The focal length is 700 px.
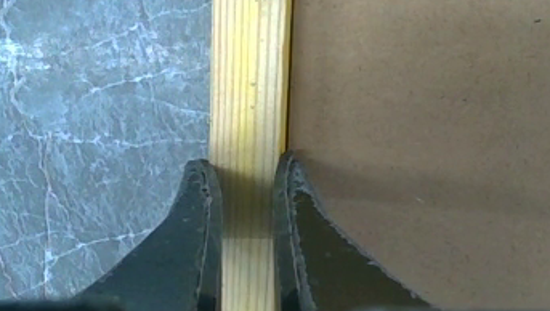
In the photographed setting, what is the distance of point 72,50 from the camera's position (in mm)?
161

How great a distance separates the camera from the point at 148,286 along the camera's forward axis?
8.2 centimetres

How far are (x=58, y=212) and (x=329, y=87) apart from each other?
7.8 cm

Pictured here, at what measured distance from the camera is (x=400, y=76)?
0.145 meters

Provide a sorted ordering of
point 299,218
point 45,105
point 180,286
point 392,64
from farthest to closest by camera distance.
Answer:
point 45,105
point 392,64
point 299,218
point 180,286

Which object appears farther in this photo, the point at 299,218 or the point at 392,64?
the point at 392,64

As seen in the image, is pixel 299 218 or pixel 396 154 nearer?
pixel 299 218

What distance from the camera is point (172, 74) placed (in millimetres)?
161

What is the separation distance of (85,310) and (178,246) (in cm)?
6.2

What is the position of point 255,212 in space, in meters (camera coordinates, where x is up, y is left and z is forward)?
(-0.009, 0.003, 0.111)

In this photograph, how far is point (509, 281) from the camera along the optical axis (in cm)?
15.8

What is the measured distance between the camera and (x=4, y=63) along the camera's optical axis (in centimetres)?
16.5

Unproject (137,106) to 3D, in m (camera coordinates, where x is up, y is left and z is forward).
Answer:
(0.012, 0.033, 0.164)

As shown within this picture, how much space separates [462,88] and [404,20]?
19mm

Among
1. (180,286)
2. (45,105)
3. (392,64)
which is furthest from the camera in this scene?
(45,105)

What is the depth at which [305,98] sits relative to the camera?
0.149 meters

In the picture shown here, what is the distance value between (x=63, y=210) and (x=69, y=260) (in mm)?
14

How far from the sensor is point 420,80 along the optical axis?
0.145m

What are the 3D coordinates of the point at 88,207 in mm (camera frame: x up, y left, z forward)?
(-13, 47, 175)

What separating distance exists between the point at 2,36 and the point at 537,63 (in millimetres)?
121

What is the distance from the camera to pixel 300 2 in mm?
141

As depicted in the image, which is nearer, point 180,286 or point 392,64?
point 180,286

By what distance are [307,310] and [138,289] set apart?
2.0 centimetres
